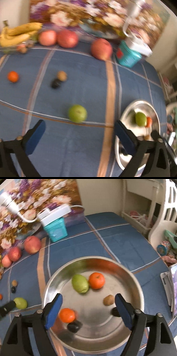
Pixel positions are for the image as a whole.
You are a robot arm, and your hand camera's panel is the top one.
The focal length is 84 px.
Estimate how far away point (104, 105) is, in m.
0.218
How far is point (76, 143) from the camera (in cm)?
17.4
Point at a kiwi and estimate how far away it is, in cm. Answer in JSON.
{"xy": [61, 75], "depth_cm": 20.9}
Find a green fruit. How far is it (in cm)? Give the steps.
Location: (77, 113)
Opposite edges: (67, 113), (87, 113)
Size in the image = 87 - 67 = 20 px
Physical size ≈ 4.0 cm
Depth = focal length * physical size / size in the image = 84 * 4.0 / 20 = 16.8 cm
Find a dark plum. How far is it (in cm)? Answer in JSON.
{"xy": [56, 83], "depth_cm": 20.2}
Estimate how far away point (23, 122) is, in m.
0.168
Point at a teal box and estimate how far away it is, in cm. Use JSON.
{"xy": [128, 57], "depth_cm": 24.9}
